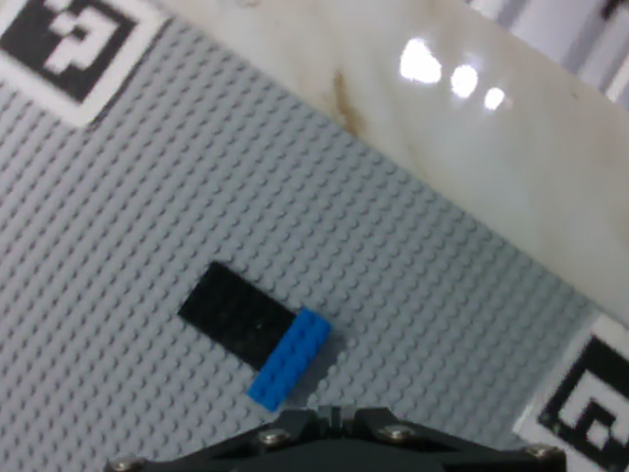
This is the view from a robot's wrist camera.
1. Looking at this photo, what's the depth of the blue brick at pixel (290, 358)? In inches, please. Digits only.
12.0
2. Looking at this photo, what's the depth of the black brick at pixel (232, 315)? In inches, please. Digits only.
12.2
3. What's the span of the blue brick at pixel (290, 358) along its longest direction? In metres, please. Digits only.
0.049
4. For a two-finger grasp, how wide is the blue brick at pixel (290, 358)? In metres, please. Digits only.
0.017
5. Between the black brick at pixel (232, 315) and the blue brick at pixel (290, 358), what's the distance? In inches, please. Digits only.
1.4
